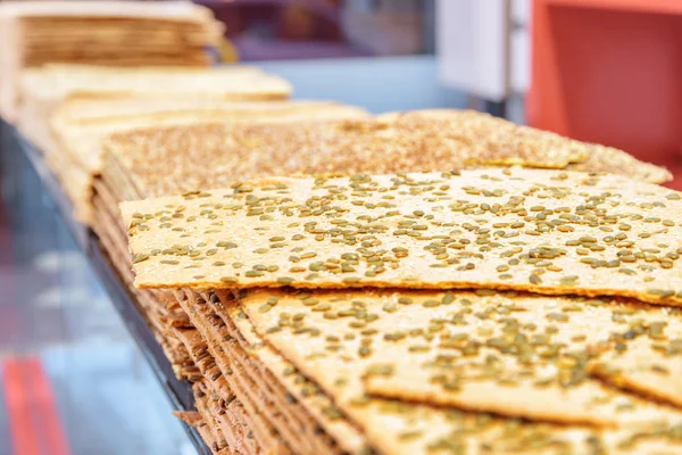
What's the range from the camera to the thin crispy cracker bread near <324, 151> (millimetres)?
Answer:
1255
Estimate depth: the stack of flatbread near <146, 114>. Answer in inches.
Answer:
62.8
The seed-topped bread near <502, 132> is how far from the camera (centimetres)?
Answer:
127.5
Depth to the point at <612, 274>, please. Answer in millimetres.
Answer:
908
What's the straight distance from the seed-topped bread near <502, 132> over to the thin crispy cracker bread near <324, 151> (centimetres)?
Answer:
15.9
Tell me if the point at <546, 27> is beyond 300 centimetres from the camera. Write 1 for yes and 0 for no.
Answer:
0
